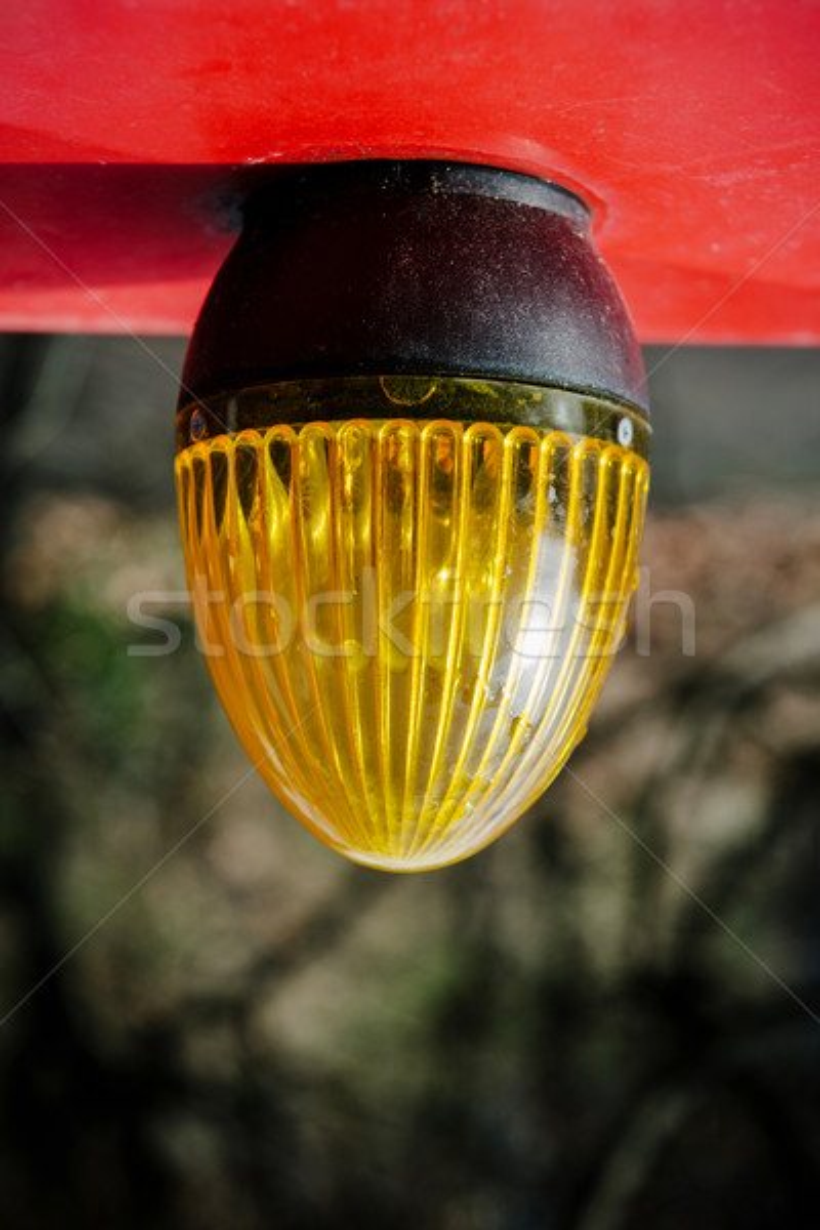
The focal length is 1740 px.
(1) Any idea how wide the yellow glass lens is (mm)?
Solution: 91 mm wide.
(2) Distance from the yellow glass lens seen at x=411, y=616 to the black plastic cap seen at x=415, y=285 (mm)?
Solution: Somewhere around 65 mm.
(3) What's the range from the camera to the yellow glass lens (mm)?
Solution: Depth: 346 mm.
